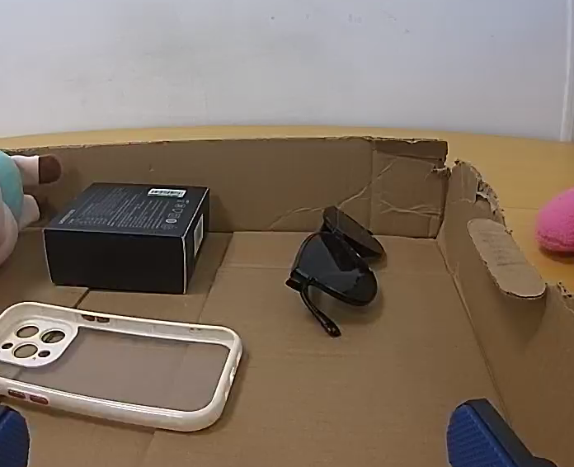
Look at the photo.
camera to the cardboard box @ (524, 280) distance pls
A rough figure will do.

approx. 0.22 m

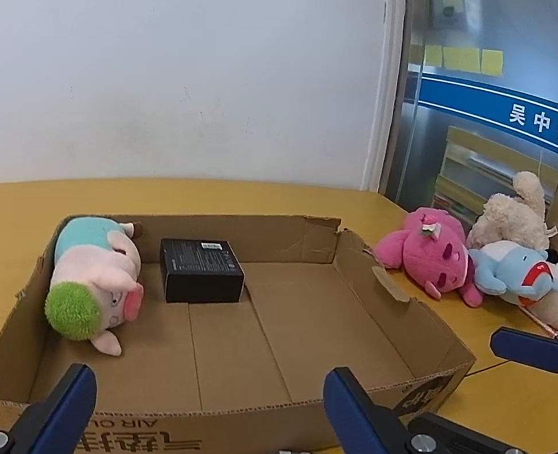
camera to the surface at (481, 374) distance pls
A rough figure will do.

approx. 0.42 m

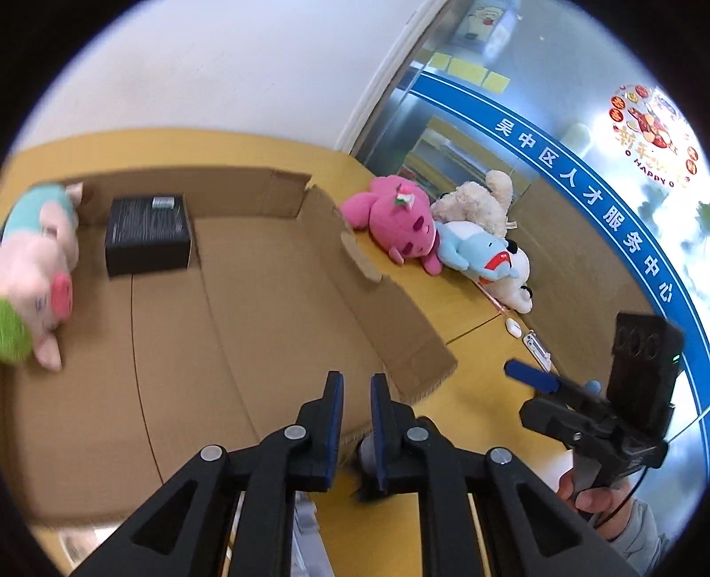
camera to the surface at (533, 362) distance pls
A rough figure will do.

approx. 0.53 m

